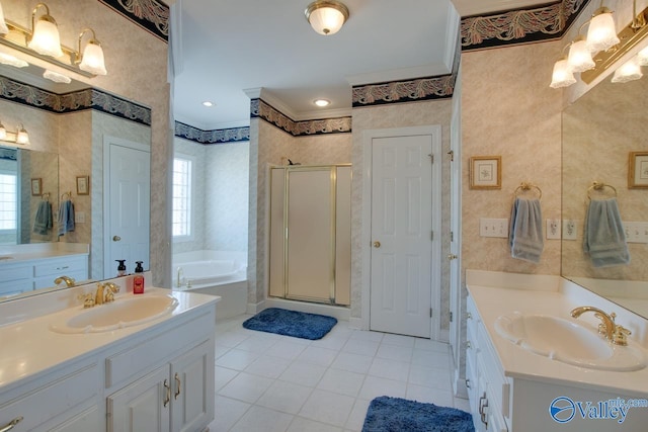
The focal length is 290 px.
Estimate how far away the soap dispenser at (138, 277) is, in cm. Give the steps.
Edge pixels: (138, 260), (138, 294)
Physical size ≈ 19.5 cm
Size in pixels = 294 − 260 = 34 px
Depth = focal length × physical size / size in pixels = 290 × 19.5 / 34 = 166.3 cm
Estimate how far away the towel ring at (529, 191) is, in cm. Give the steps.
Edge pixels: (514, 189), (542, 193)
Physical size ≈ 17.4 cm
Size in pixels = √((542 − 514)² + (193 − 189)²) = 28 px
Depth = focal length × physical size / size in pixels = 290 × 17.4 / 28 = 180.2 cm
